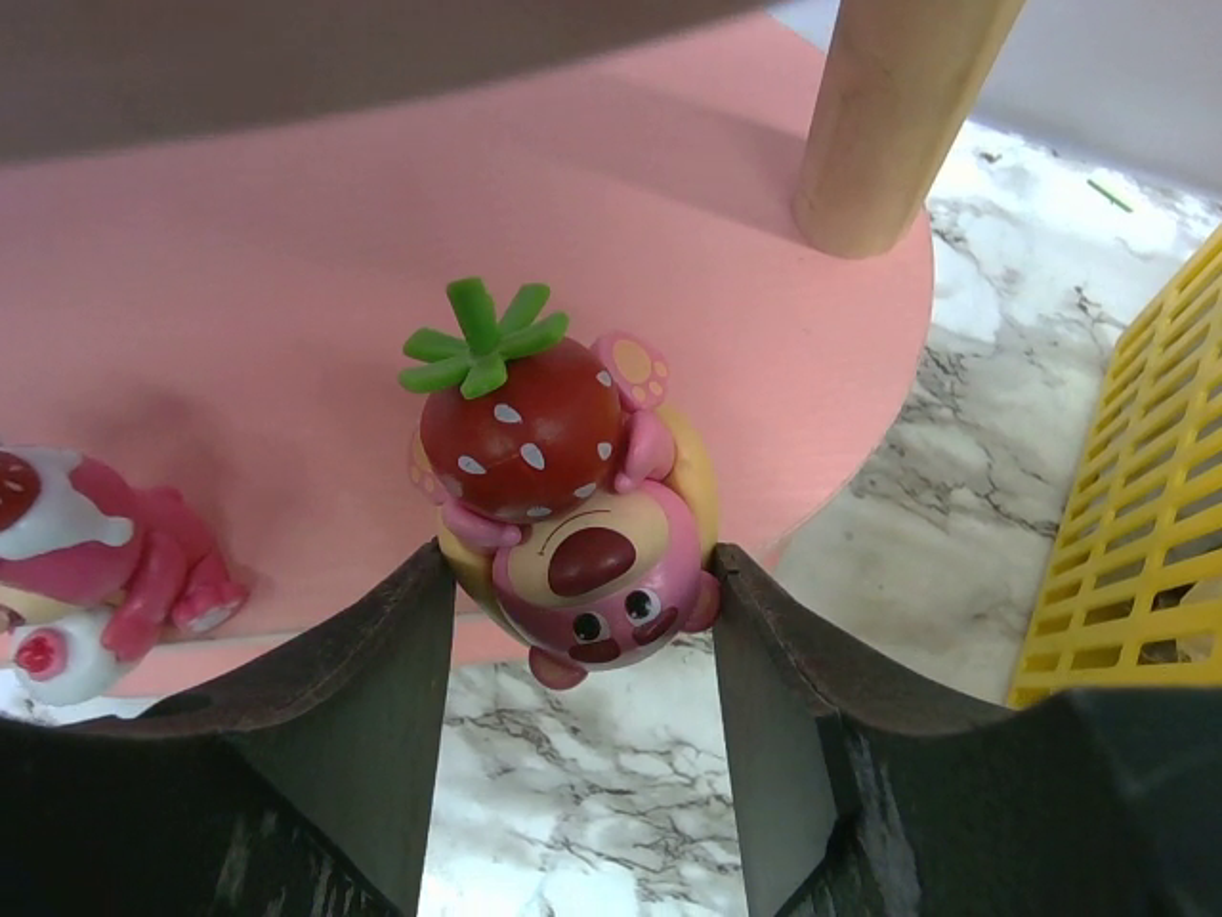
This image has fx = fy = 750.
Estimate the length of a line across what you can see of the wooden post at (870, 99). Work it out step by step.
Real size ~ 2.9 cm
Edges: (824, 76), (952, 140)
Size in pixels = sqrt((952 - 824)**2 + (140 - 76)**2) = 143 px
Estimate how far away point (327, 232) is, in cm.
19.7
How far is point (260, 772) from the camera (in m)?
0.066
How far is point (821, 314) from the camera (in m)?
0.181
